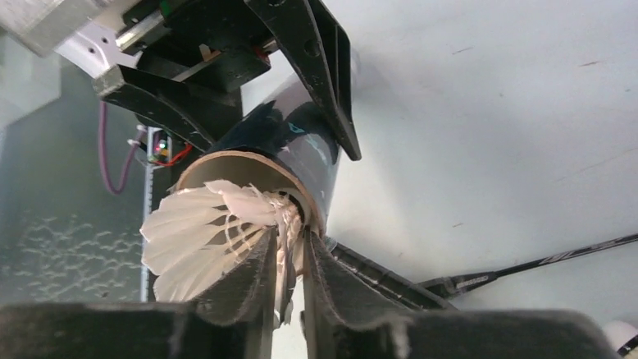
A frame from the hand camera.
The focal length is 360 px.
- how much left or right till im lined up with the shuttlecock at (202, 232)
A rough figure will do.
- Estimate: 4cm left.
